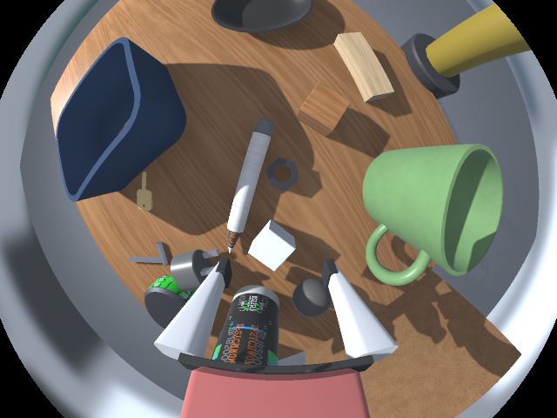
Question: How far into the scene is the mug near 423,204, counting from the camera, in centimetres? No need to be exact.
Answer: 8 cm

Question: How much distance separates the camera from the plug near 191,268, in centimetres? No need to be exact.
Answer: 16 cm

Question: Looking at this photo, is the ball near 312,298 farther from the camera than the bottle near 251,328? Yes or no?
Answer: yes

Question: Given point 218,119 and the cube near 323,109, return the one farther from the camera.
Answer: point 218,119

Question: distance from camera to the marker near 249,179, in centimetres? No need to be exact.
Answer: 16 cm

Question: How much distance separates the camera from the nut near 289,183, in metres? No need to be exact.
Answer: 0.16 m

